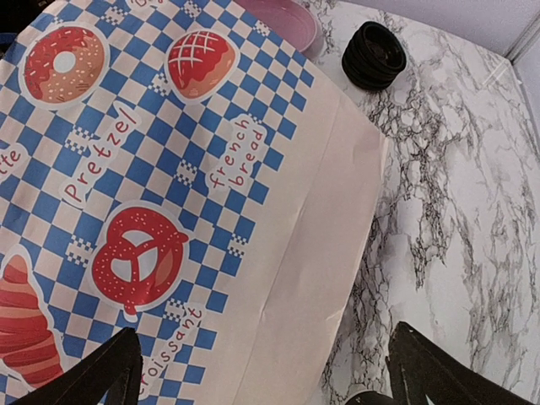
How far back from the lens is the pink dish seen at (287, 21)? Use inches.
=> 18 inches or so.
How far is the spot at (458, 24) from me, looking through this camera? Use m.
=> That's 0.49 metres.
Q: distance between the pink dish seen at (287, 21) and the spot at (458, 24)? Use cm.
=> Around 43 centimetres, point to point.
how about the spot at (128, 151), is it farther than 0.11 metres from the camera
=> yep
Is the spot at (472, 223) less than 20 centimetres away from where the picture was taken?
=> nope
